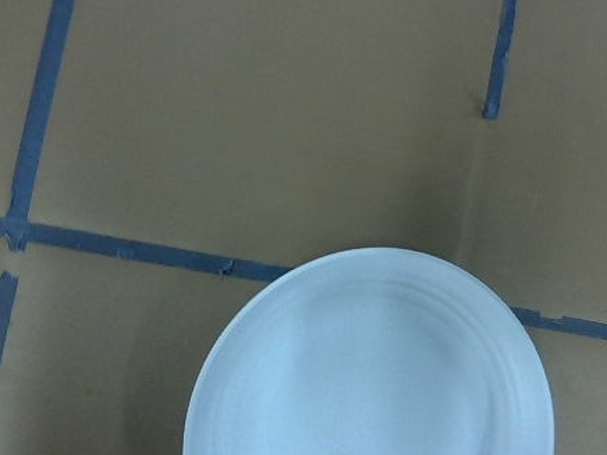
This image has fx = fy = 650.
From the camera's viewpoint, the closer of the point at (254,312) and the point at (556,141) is the point at (254,312).
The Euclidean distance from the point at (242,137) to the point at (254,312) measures 9.9 cm.
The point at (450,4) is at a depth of 39.1 cm.
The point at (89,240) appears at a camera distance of 34.4 cm.
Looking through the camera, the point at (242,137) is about 36.3 cm away.
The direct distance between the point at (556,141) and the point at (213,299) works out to 23.3 cm.
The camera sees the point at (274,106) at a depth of 36.8 cm.
